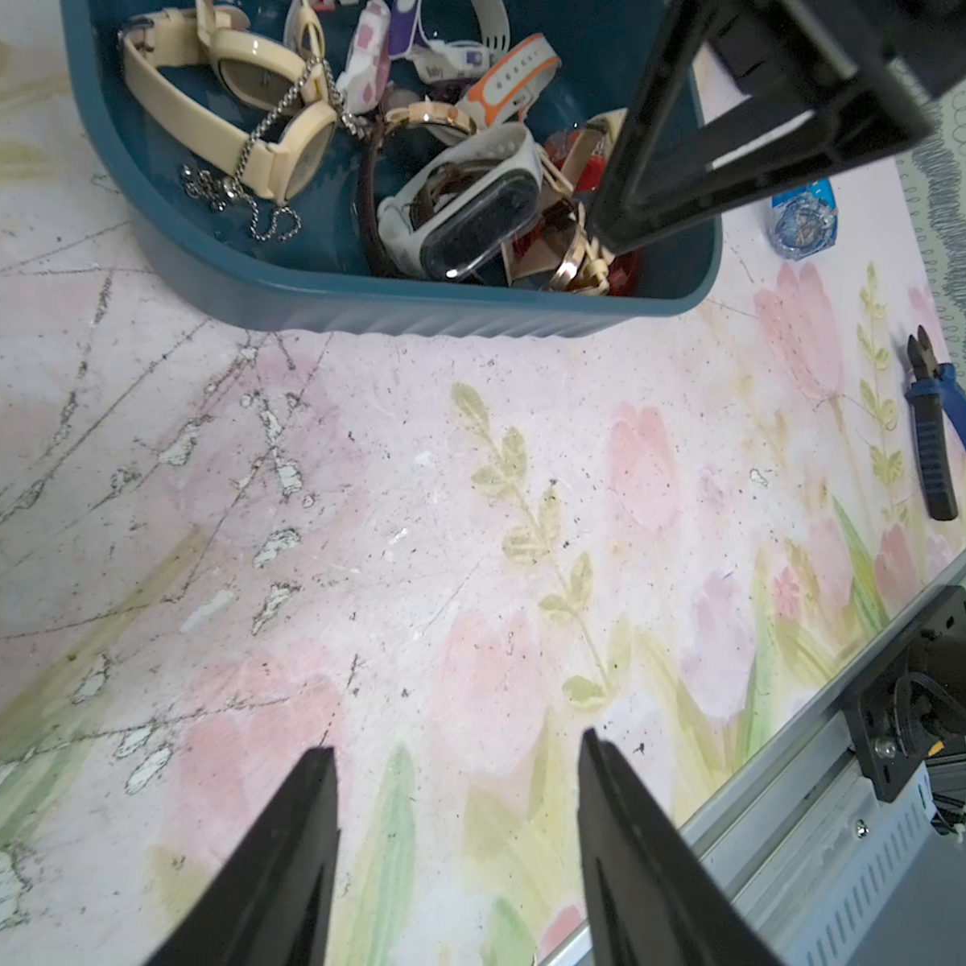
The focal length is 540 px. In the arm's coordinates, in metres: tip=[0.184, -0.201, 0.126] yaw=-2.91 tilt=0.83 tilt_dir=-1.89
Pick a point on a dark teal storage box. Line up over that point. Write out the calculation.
Dark teal storage box: at (302, 283)
Where the gripper would land: (300, 685)
Offset right in the image ≈ -0.022 m
Offset up in the image ≈ 0.107 m
Image right, in the arm's axes = (cos(yaw), sin(yaw)) = (cos(-2.91), sin(-2.91)) = (-0.973, -0.230)
Image up, in the arm's axes = (-sin(yaw), cos(yaw)) = (0.230, -0.973)
Move = offset right · image right + offset up · image up = -0.022 · (-0.973, -0.230) + 0.107 · (0.230, -0.973) = (0.046, -0.099) m
New position = tip + move = (0.184, -0.201) + (0.046, -0.099) = (0.230, -0.300) m
Distance to move = √(0.046² + (-0.099)²) = 0.109 m
Lined up to begin with (within 0.02 m)? 0.109 ≥ 0.02, so no
